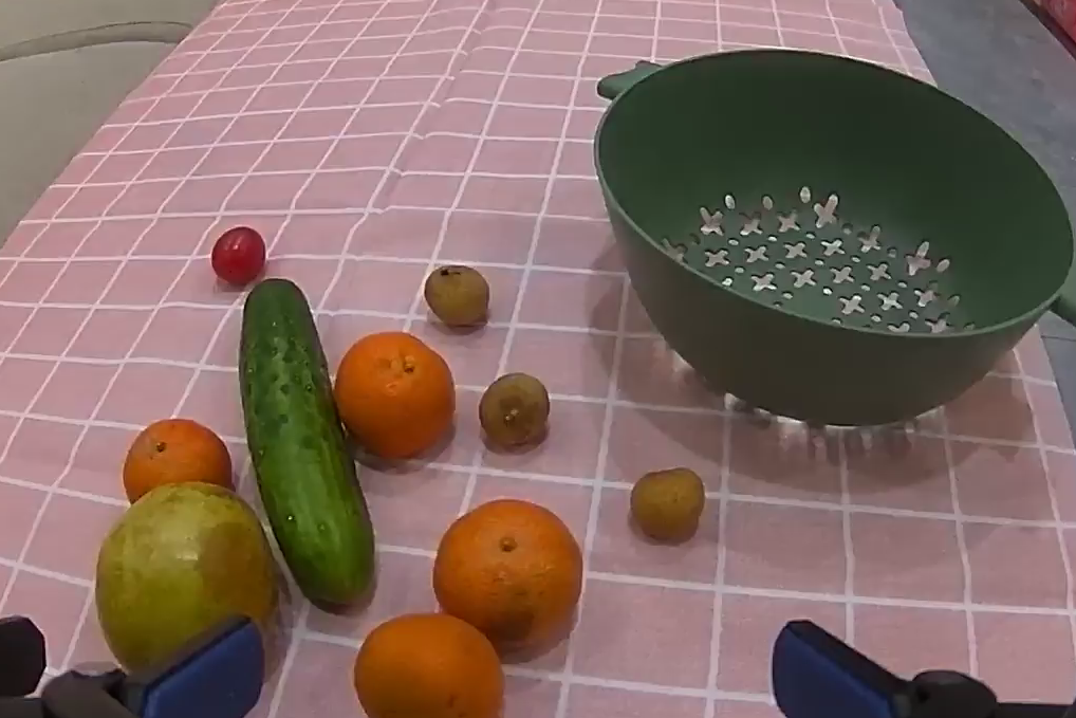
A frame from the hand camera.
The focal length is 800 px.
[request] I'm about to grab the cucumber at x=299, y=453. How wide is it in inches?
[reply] 1.4 in
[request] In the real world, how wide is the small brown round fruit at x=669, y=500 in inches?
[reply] 1.0 in
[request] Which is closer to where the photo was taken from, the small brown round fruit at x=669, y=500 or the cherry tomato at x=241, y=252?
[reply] The small brown round fruit
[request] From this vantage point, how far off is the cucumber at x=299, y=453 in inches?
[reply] 10.7 in
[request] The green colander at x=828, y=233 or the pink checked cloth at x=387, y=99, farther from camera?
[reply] The pink checked cloth
